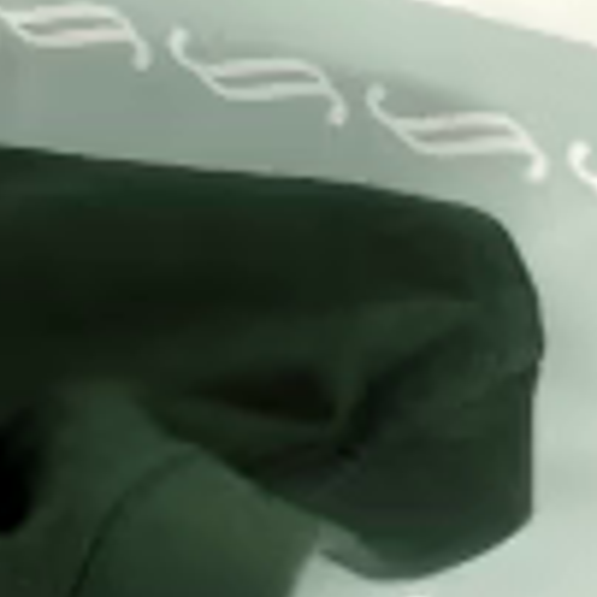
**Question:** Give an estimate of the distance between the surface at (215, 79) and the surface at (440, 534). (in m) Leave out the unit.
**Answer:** 0.094

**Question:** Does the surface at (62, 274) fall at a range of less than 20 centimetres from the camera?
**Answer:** No.

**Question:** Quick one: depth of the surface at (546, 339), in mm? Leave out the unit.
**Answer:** 262

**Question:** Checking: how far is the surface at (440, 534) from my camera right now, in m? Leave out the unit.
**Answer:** 0.258

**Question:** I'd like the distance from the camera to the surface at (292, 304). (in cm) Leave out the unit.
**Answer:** 25.0

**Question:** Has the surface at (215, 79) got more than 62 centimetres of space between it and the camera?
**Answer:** No.

